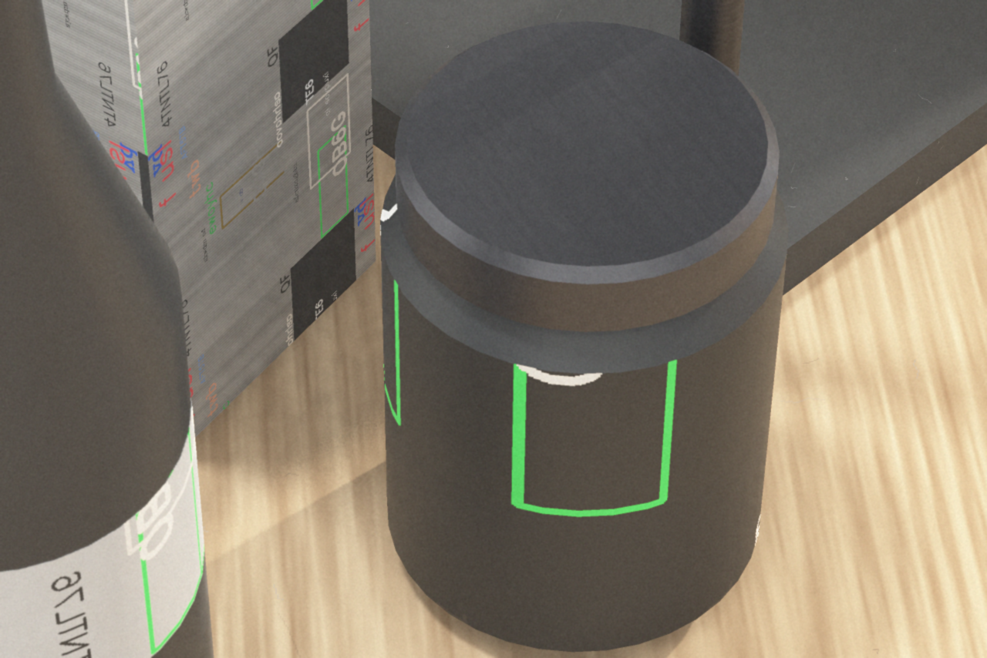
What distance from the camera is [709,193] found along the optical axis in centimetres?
53.5

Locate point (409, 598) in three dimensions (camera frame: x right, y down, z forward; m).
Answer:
(-0.015, 0.050, 0.603)

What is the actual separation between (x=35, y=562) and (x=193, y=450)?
1.40 inches

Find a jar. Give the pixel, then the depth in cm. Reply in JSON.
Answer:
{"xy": [580, 334], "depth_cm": 53.4}

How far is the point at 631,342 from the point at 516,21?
175mm

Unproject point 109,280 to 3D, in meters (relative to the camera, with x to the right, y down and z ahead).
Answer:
(-0.052, -0.007, 0.443)

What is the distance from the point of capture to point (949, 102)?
679 mm

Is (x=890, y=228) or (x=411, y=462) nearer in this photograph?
(x=411, y=462)

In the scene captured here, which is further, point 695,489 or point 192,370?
point 192,370

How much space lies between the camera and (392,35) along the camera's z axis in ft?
2.272

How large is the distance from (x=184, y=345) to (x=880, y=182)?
232mm

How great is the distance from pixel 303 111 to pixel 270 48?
0.076 feet

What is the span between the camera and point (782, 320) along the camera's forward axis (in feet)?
2.143

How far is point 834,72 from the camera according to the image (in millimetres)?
685

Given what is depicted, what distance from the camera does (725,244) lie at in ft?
1.738

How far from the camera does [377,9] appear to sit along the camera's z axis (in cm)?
69.8

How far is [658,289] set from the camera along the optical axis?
52.7 centimetres

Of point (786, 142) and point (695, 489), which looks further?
point (786, 142)
